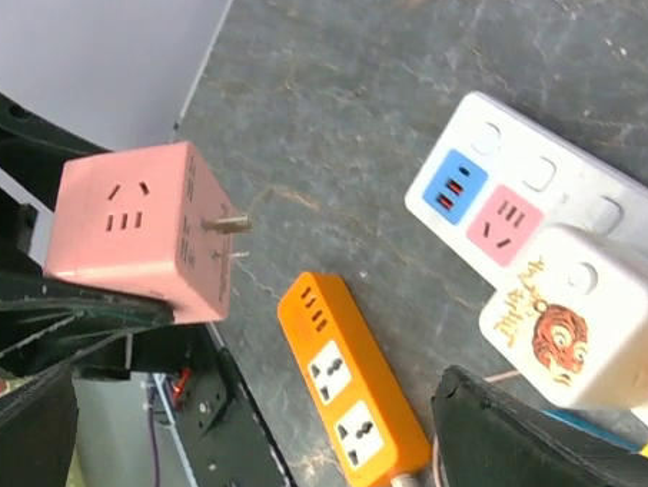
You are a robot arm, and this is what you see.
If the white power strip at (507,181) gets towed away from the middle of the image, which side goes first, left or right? Right
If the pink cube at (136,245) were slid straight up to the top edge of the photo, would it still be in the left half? Yes
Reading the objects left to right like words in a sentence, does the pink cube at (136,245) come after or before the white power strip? Before
